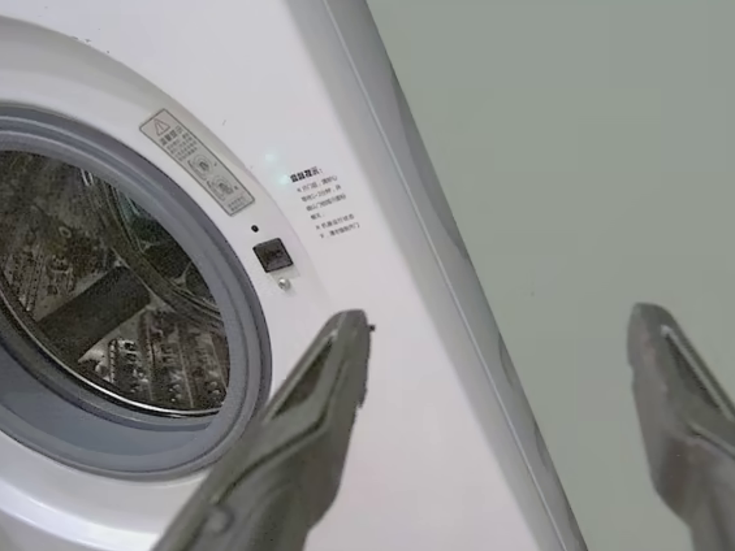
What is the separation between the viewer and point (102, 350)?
2.436ft

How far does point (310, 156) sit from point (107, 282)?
18.84 inches

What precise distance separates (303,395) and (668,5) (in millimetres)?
313

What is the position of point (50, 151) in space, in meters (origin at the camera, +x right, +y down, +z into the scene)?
(-0.211, -0.085, 0.468)

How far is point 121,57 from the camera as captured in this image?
403 mm

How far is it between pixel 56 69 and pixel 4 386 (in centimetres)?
33.2

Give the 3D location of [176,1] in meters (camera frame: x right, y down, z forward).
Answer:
(-0.108, -0.156, 0.376)

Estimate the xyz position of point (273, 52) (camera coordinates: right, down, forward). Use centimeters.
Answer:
(-5.3, -12.8, 37.3)

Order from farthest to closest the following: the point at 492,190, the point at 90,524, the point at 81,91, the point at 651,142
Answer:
the point at 90,524, the point at 81,91, the point at 492,190, the point at 651,142

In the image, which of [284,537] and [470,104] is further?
[470,104]

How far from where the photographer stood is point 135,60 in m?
0.401

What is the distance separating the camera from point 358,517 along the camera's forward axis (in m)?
0.553

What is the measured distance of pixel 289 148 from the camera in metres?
0.399

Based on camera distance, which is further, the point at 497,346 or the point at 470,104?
the point at 497,346

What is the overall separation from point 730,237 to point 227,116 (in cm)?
31.5

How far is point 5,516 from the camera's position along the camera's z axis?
67.9 centimetres

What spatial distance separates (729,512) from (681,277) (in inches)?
13.59

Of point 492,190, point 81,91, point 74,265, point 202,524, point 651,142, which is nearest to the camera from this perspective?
point 202,524

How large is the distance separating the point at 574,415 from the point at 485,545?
0.504 ft

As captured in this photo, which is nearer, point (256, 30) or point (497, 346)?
point (256, 30)

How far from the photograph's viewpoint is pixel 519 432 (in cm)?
48.4

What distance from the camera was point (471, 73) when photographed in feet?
1.152

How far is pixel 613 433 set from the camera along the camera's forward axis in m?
0.445
